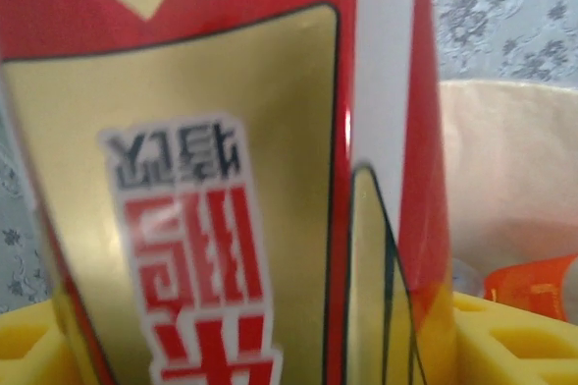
Question: With the camera's leftward direction counted as positive, is the sideways correction the gripper needs to line up with the orange-labelled bottle @ 540,285 positive or negative?
1. negative
2. positive
Answer: 1

Question: When the gripper slides sideways to push the orange-labelled bottle @ 540,285, which side of the gripper leads, left or right, from the camera's view?
1. left
2. right
Answer: 2

